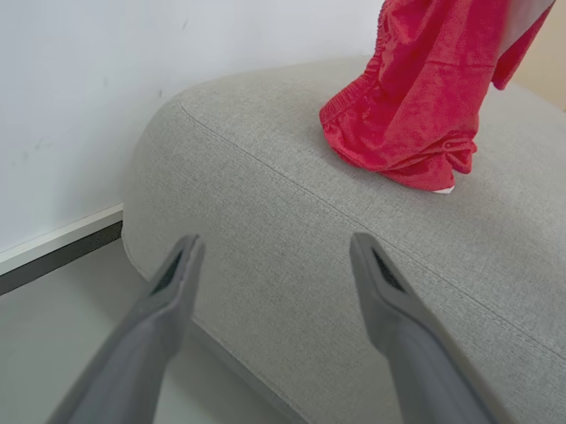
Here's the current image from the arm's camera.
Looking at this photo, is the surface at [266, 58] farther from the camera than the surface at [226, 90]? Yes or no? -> Yes.
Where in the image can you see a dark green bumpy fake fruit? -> I can't see the dark green bumpy fake fruit here.
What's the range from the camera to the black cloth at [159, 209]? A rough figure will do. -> No black cloth in view, so I can't say.
